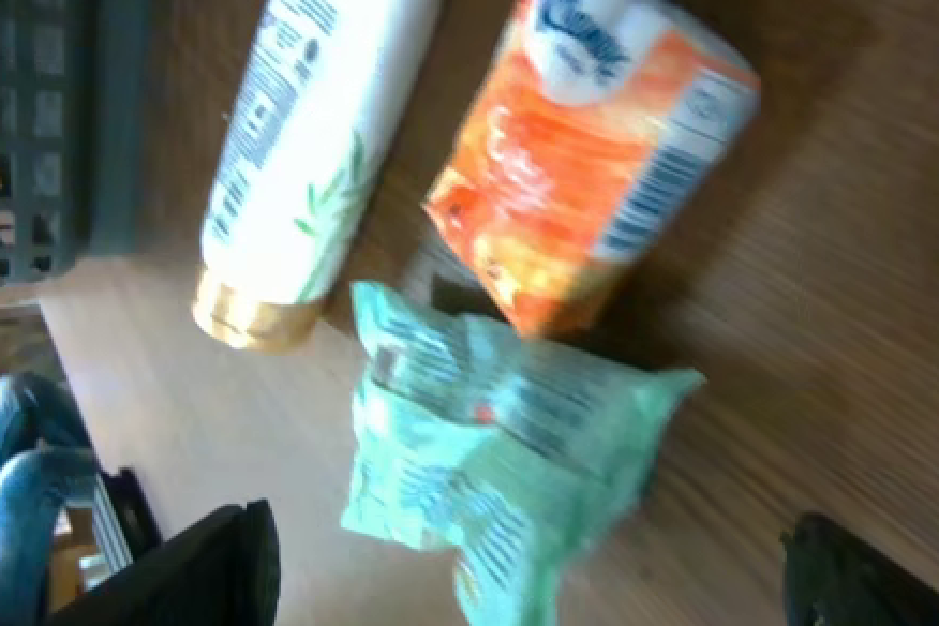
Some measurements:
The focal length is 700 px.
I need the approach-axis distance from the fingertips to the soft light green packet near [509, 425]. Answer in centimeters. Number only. 6
